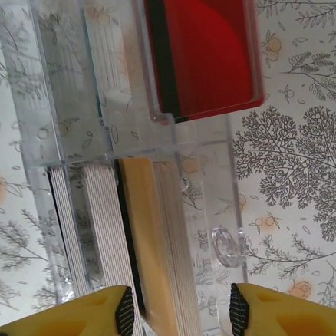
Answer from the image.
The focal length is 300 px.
To face the red card at (203, 53) head-on, the hand should translate 0.3 in to the right and 2.7 in up.
Along the gripper's pointing direction, the red card at (203, 53) lies ahead of the fingertips by 2.0 in.
